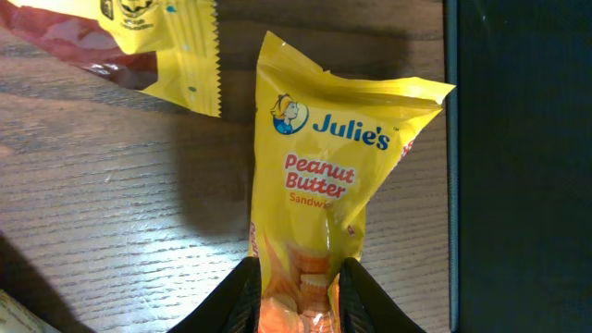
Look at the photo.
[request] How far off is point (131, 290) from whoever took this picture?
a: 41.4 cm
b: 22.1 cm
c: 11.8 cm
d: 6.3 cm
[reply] c
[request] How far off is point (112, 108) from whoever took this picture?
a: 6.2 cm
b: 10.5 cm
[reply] b
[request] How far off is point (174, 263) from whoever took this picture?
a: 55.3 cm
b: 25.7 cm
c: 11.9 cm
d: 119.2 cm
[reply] c
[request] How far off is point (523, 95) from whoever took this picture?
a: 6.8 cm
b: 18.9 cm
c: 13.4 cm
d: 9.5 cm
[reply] d
